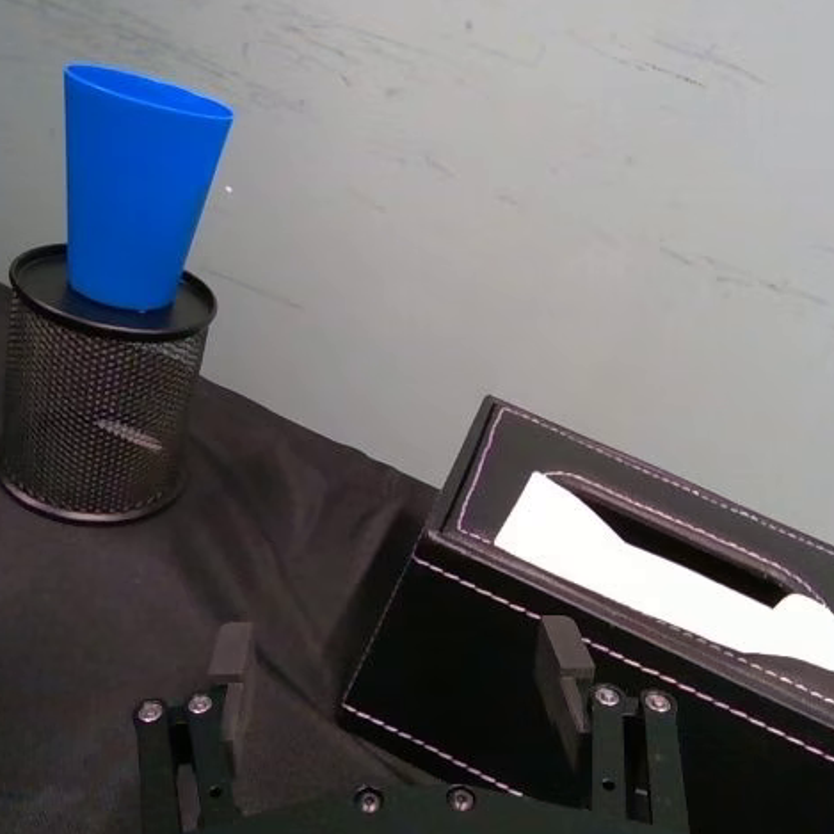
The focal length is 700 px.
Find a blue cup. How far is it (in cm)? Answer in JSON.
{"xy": [143, 136], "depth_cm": 24.3}
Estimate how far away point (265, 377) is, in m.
0.787
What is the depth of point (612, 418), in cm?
68.4
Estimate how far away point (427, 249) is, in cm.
67.5
